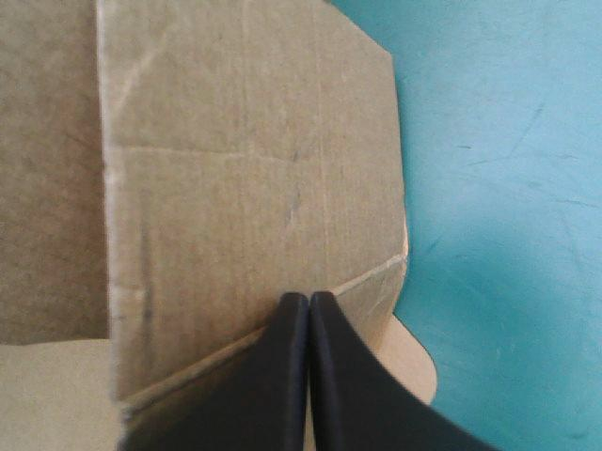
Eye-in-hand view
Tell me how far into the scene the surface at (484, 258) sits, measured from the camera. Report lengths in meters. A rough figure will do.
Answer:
0.23
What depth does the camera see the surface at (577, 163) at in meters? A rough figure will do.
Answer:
0.22
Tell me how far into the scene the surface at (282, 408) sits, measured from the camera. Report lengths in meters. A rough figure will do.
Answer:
0.07
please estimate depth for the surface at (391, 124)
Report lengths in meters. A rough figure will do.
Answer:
0.23
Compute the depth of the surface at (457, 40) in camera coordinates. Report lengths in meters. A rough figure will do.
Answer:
0.25
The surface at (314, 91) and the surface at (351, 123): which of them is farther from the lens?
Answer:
surface at (351, 123)
